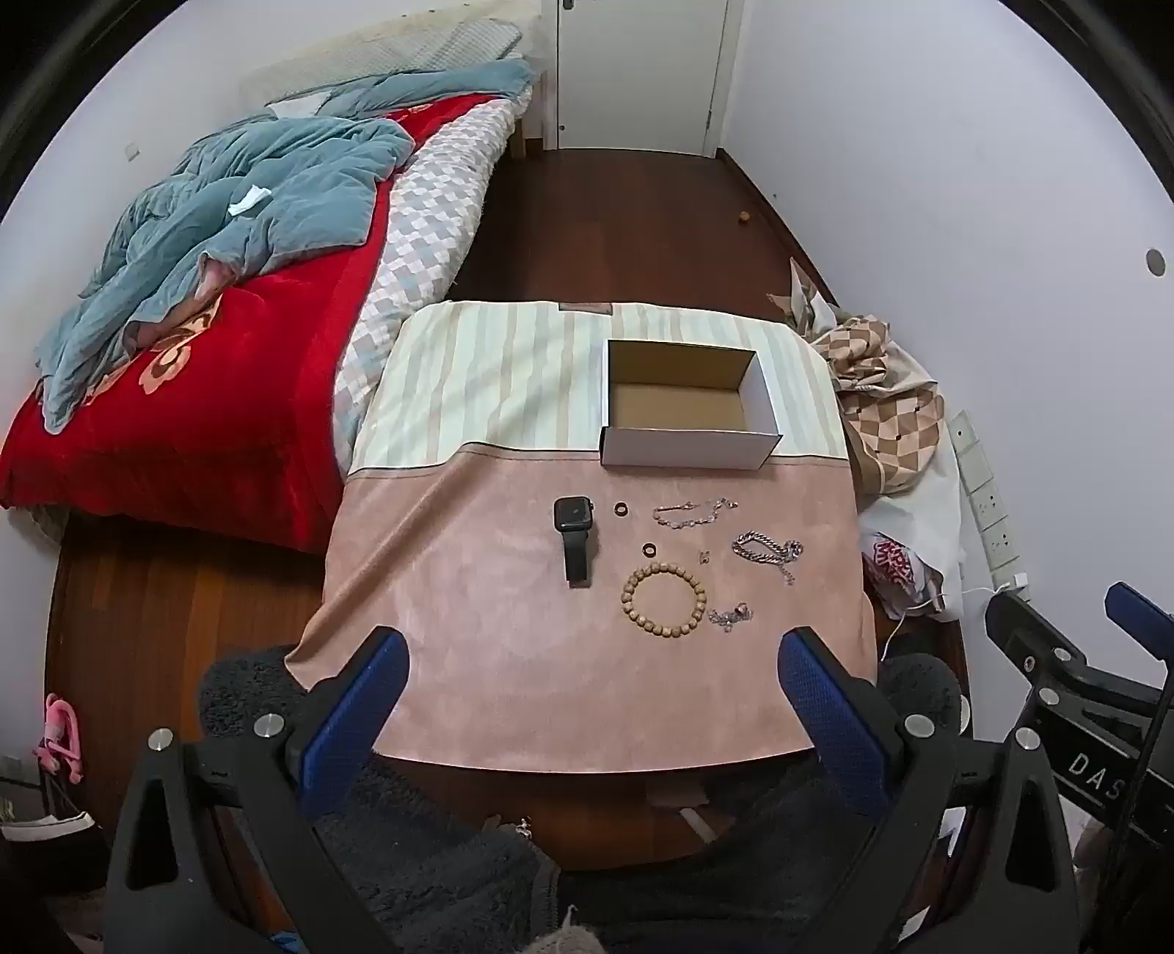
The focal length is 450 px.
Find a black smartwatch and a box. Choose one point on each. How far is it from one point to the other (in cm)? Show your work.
Black smartwatch: pixel (572, 511), depth ≈ 40.1 cm
Box: pixel (679, 405), depth ≈ 51.5 cm
Gap in the image plane ≈ 17.1 cm
Depth gap = 51.5 - 40.1 = 11.4 cm
Straight-line distance = √(gap in the image plane² + depth gap²) = √(17.1² + 11.4²) = 20.6 cm
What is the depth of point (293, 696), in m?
0.33
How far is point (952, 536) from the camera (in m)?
0.70
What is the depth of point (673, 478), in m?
0.47
